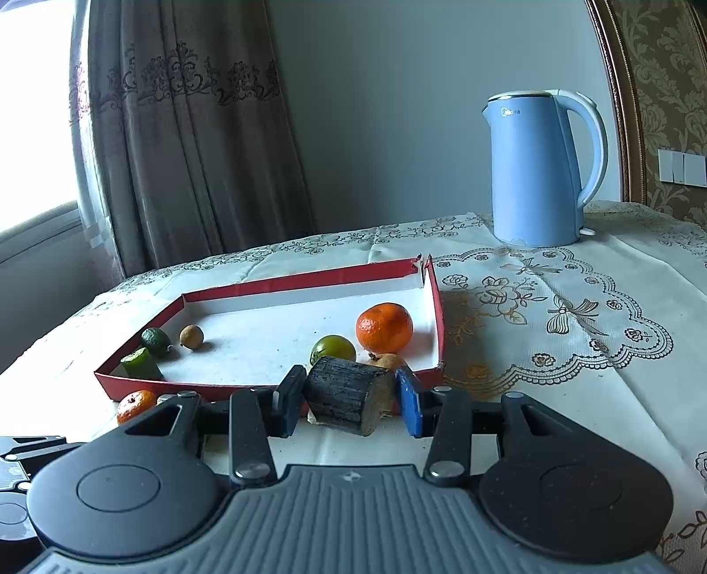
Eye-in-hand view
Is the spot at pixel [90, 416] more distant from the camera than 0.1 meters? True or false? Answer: true
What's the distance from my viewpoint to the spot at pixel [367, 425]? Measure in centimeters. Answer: 11.9
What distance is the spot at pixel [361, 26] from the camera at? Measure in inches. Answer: 37.7
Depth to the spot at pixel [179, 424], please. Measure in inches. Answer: 2.8
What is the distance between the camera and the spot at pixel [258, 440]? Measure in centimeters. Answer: 6.8
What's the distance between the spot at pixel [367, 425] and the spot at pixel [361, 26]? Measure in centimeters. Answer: 136.4
